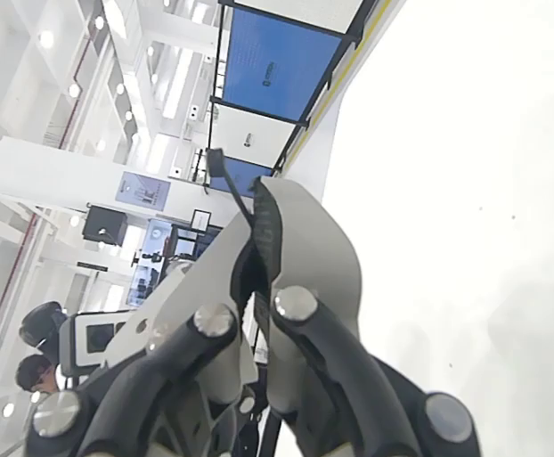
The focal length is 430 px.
| more remote of the spot at pixel [538, 309] and the spot at pixel [376, 336] | the spot at pixel [376, 336] |
| more remote of the spot at pixel [85, 29] and the spot at pixel [313, 57] | the spot at pixel [85, 29] |
| more remote of the spot at pixel [484, 452] and the spot at pixel [1, 224] | the spot at pixel [1, 224] |
| measured depth of the spot at pixel [536, 344] | 184 mm |
